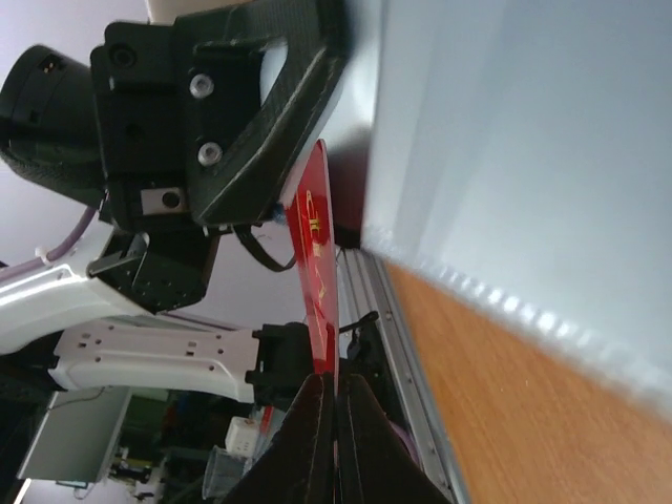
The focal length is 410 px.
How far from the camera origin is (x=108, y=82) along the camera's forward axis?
5.21 inches

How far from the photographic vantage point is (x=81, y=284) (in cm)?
27.9

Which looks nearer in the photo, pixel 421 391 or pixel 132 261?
pixel 132 261

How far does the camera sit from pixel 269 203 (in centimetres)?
12.9

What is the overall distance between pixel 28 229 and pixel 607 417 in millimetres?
795

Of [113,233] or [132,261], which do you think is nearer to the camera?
[132,261]

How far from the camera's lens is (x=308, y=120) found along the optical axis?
9.6 cm

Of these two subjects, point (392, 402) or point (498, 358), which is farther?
point (392, 402)

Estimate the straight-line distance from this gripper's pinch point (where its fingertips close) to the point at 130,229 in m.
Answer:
0.09

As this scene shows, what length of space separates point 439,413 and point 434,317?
0.09 metres

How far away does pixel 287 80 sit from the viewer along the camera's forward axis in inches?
3.53

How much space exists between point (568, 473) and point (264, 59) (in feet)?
0.92

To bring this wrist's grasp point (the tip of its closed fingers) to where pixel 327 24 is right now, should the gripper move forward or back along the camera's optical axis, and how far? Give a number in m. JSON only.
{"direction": "back", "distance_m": 0.018}

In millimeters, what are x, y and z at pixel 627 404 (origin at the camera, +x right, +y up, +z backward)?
(165, -87, -228)

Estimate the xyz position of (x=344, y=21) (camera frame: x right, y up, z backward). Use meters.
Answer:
(0.002, 0.044, -0.079)

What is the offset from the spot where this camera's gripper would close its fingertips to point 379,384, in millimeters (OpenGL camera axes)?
(52, -119, -368)

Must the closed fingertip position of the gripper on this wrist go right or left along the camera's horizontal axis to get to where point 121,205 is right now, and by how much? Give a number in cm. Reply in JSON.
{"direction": "left", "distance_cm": 7.2}

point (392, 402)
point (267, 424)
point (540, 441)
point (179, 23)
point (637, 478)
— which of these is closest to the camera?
point (179, 23)

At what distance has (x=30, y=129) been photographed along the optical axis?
18.9 cm

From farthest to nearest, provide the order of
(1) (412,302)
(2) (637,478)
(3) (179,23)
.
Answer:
(1) (412,302) > (2) (637,478) > (3) (179,23)

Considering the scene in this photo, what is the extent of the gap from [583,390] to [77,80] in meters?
0.33

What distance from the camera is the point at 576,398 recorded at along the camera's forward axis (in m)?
0.26

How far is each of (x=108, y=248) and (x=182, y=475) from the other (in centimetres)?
292.1

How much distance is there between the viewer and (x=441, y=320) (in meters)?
0.41

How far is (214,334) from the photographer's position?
1.402 feet

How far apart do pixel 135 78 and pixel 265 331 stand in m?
0.34

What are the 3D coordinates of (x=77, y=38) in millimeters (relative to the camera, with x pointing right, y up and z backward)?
(-322, 265, -514)
